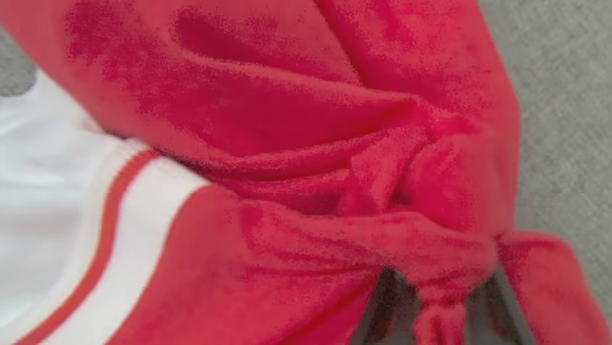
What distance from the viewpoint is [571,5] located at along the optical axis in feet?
0.552

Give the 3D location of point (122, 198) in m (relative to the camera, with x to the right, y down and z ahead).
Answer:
(-0.036, 0.006, 0.126)

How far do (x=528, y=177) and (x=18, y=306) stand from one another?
12.6cm

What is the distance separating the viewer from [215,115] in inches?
4.78

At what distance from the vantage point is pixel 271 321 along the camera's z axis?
0.108 metres

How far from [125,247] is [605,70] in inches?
5.46

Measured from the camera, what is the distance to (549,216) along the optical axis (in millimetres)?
147

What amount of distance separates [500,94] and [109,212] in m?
0.085

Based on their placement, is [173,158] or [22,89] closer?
[173,158]

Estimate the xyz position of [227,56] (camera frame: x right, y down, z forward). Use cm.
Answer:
(-1.5, -2.3, 12.2)

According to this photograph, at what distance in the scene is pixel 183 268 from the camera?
116 millimetres

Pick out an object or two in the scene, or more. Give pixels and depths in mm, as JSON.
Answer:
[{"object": "garment", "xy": [215, 88], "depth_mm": 119}]

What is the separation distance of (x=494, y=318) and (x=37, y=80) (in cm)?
12.4

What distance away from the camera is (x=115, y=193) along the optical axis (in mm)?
127

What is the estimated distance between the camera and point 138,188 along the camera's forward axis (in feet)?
0.409

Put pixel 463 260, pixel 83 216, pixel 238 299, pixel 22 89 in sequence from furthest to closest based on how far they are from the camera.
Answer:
1. pixel 22 89
2. pixel 83 216
3. pixel 238 299
4. pixel 463 260

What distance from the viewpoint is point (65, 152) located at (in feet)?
0.466

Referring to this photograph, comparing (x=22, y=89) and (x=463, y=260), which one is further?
(x=22, y=89)
